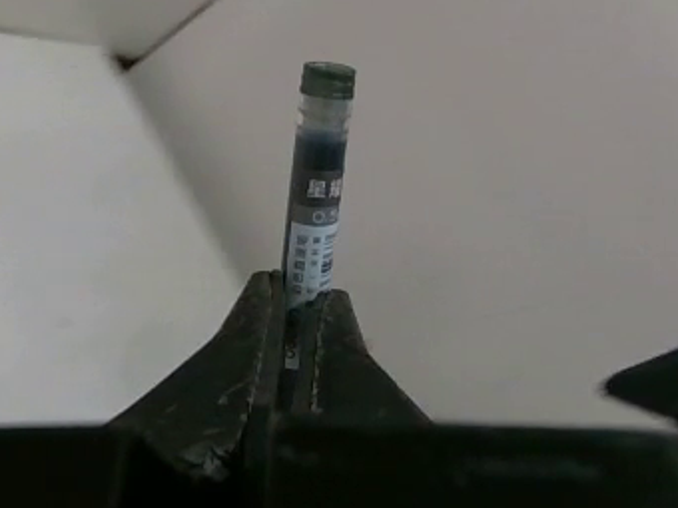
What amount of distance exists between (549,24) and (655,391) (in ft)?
1.604

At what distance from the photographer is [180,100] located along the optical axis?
95.6 centimetres

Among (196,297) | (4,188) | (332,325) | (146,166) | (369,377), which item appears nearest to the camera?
(369,377)

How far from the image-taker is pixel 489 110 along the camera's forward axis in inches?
32.93

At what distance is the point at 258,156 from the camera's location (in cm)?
93.4

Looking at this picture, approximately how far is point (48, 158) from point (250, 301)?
70.1 centimetres

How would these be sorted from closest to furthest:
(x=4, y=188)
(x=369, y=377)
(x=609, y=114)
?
(x=369, y=377)
(x=4, y=188)
(x=609, y=114)

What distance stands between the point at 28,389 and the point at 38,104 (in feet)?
1.106

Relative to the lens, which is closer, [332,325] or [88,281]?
[332,325]

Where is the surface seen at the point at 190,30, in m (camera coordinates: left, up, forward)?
(0.180, 0.271, 0.936)

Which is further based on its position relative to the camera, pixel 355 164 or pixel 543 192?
pixel 355 164

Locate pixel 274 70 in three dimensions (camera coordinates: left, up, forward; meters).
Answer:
(0.076, 0.215, 0.909)

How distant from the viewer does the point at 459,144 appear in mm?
853

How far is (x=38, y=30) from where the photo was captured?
795 millimetres

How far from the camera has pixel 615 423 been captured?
84.5 cm

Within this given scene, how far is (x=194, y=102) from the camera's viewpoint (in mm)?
950

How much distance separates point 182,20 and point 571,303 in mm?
565

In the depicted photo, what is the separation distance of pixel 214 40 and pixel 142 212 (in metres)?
0.228

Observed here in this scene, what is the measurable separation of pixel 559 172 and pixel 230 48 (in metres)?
0.407

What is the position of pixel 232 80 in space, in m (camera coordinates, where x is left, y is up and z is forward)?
(0.128, 0.208, 0.928)

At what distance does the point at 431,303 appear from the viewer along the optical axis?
0.894 m

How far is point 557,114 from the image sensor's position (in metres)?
0.814
